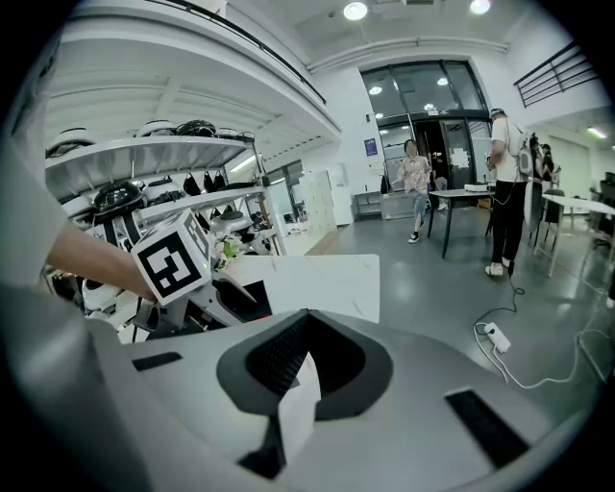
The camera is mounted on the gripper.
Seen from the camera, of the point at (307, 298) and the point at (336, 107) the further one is the point at (336, 107).
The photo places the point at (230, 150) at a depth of 111cm.
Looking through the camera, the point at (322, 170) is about 418cm away.
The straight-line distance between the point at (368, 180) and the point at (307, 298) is 414cm.
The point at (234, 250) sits 47cm from the camera.
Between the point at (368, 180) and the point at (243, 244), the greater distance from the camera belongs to the point at (368, 180).
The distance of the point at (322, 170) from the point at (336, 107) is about 195cm.
